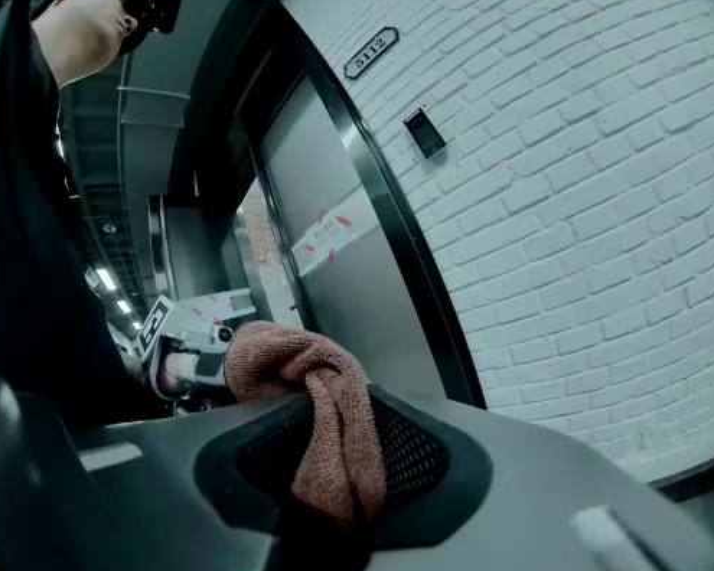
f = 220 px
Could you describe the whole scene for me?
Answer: A reddish-brown cloth hangs in the middle of the view, above a grey surface with a dark mesh-like patch. A person in dark clothing is on the left beside a handheld device. Behind are a metal door and a white brick wall, with a corridor lit by ceiling lights in the distance.
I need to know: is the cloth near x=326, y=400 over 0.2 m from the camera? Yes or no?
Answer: No
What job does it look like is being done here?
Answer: Someone seems to be handling a cloth with a gripper, perhaps to wipe something.
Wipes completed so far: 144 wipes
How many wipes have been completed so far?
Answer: 144 wipes
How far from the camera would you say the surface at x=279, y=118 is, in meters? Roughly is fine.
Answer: 1.4
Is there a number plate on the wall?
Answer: Yes, it reads 5112.
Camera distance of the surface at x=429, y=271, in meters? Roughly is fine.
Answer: 0.6
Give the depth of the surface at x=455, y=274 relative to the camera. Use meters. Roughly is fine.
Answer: 0.6
